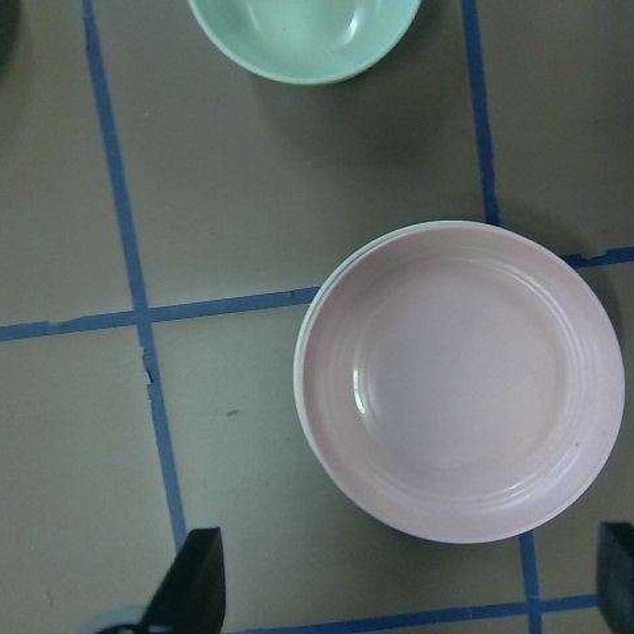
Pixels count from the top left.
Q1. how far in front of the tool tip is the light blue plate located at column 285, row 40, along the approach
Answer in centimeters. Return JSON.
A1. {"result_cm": 26.5}

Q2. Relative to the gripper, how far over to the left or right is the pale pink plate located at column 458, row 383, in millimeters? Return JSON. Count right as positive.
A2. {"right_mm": 58}

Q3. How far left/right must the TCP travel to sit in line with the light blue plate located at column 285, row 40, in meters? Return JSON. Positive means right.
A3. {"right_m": -0.061}

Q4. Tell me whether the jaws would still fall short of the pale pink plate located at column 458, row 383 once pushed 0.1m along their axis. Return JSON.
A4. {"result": true}

